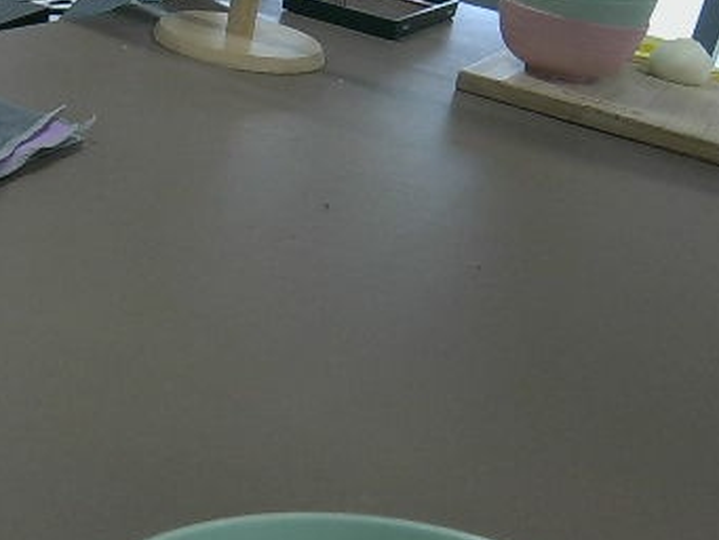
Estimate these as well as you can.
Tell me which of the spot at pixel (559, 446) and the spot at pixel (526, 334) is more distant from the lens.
spot at pixel (526, 334)
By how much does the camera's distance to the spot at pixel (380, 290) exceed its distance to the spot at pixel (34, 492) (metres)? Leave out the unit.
0.18
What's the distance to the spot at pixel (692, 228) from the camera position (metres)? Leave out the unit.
0.65
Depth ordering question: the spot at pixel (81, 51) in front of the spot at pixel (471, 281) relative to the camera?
No.
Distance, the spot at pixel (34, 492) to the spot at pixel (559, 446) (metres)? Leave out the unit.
0.20
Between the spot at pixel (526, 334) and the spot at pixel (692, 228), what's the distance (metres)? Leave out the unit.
0.23
